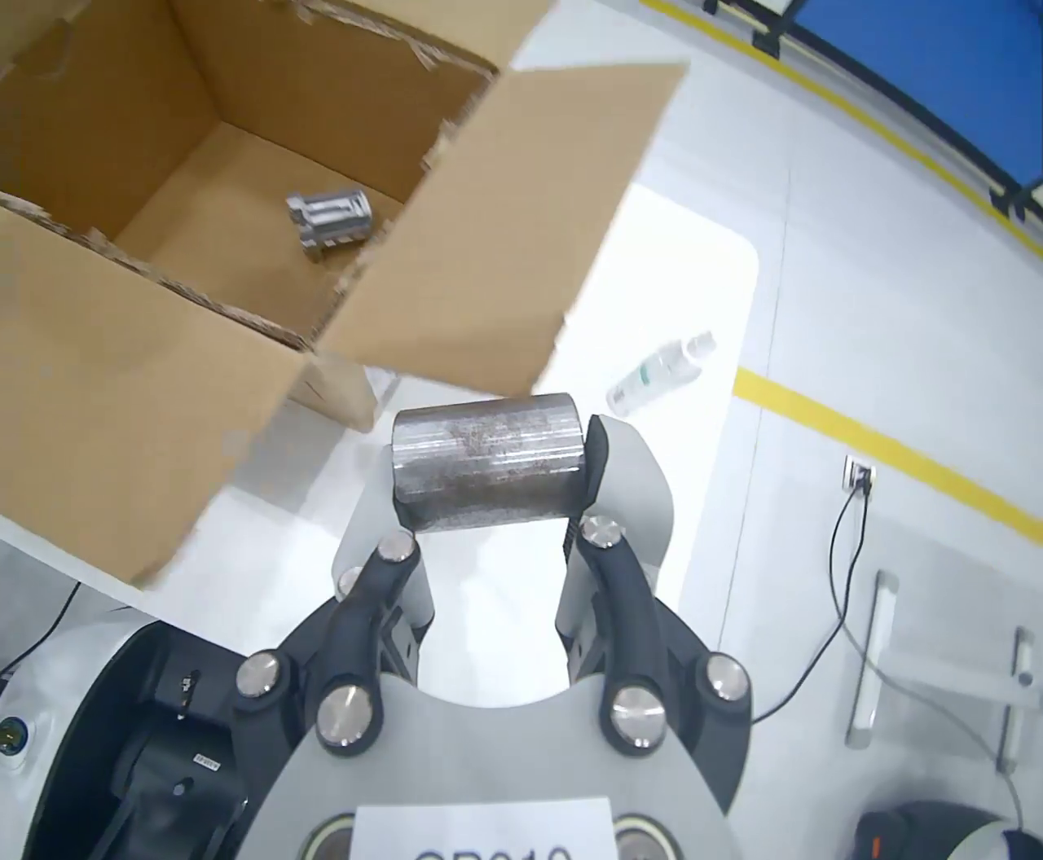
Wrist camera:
Of the steel cylinder at column 487, row 449 and the small bottle at column 662, row 371, which has the smaller depth? Reply in plain English.
Pretty sure it's the steel cylinder.
How wide should I open the fingers to get around the small bottle at column 662, row 371? Round it. Reply in plain English.
The small bottle at column 662, row 371: about 3 cm.
Compute the norm of the vector from the open cardboard box at column 122, row 381 to the table at column 709, row 267. Round it. Reply in plain English.
Roughly 53 cm in a straight line.
I want to know how far the open cardboard box at column 122, row 381 is from the camera. Round it. Reply in plain English.
About 17 cm.
